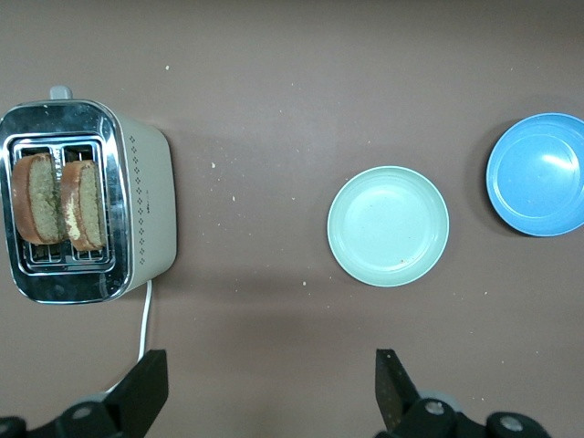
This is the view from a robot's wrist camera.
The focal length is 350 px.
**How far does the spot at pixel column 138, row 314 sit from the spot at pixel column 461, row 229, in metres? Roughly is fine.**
0.57 m.

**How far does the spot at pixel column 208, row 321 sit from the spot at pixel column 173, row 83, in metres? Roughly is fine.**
0.41 m.

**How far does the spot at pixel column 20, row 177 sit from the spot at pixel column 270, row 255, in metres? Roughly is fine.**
0.36 m.

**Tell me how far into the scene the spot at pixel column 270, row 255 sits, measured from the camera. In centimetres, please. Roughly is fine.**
60 cm.

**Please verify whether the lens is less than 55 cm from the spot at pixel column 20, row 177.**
Yes.

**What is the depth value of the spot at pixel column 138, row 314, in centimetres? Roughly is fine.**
61 cm.

